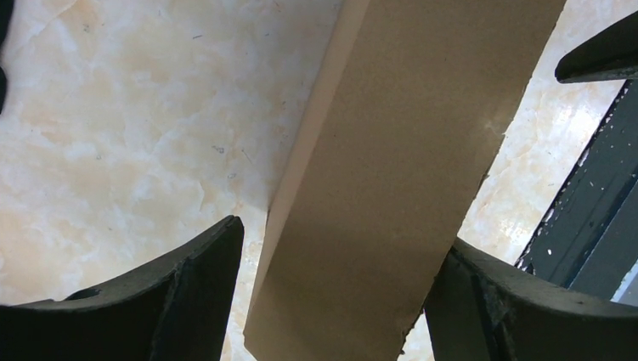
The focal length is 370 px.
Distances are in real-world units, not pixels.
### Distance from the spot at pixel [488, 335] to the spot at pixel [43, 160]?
34.8 cm

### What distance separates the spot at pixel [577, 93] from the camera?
33.1 cm

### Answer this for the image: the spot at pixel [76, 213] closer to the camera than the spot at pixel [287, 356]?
No

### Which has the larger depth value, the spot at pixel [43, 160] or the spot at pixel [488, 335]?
The spot at pixel [43, 160]

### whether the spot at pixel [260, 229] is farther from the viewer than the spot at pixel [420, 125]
Yes

